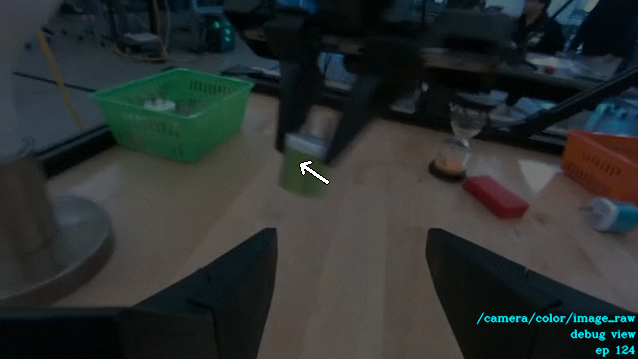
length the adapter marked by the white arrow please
Approximately 1.6 in.
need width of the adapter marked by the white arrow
It's about 1.1 in across.
